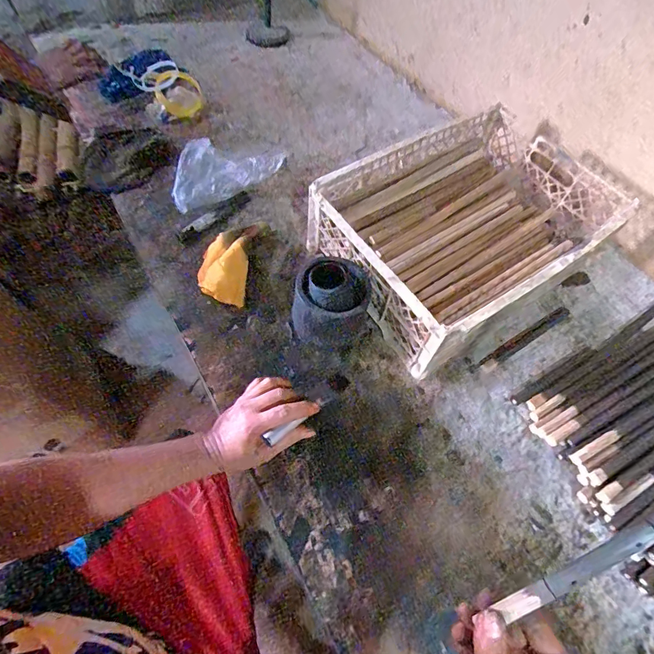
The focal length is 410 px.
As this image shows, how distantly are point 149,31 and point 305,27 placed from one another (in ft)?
1.271

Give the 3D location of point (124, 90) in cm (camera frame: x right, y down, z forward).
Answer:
(-42.2, -49.4, 86.2)

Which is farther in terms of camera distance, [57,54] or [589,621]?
[57,54]

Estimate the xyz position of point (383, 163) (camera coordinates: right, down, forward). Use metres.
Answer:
(0.089, -0.260, 0.656)

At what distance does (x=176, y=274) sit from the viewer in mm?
659

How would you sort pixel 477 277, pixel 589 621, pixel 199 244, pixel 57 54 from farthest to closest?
pixel 57 54 → pixel 199 244 → pixel 477 277 → pixel 589 621

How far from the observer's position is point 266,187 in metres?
0.762

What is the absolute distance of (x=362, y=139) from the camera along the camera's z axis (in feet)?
2.973

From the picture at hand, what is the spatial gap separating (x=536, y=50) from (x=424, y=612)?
91.0 centimetres

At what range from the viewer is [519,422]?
0.577 m

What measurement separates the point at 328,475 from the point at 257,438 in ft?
0.371

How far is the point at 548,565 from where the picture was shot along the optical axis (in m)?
0.487

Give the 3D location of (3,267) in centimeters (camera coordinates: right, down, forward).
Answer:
(-41.9, -7.7, 53.6)

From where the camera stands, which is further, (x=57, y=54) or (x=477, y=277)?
(x=57, y=54)

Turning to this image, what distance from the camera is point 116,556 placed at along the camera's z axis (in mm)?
494

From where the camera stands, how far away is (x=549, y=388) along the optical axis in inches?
23.51

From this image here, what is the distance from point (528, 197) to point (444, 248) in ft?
0.708

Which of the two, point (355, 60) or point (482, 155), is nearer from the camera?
point (482, 155)

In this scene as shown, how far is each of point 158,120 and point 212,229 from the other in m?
0.294

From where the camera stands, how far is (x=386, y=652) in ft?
1.453

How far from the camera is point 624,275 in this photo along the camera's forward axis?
71.0 centimetres

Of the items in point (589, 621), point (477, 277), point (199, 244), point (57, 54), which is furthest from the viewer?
point (57, 54)

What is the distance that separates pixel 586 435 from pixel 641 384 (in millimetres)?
132
